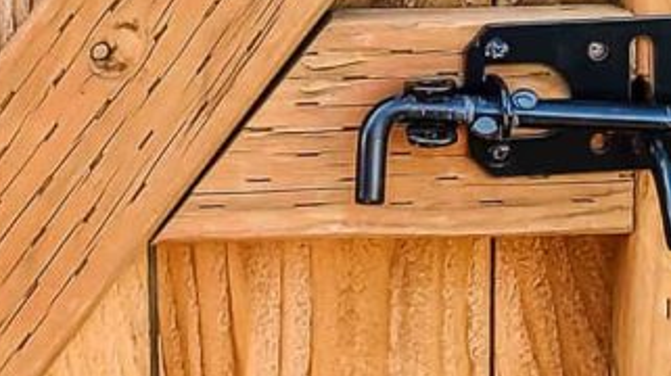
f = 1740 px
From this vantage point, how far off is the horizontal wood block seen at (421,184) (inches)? 26.1 inches.
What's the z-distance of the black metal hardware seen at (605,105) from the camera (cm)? 65.4 centimeters.
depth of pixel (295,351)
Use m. 0.699 meters.
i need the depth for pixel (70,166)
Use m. 0.640 meters.
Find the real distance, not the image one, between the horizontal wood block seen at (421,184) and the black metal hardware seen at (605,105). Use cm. 7.6 centimeters.
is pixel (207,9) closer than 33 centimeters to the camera No.
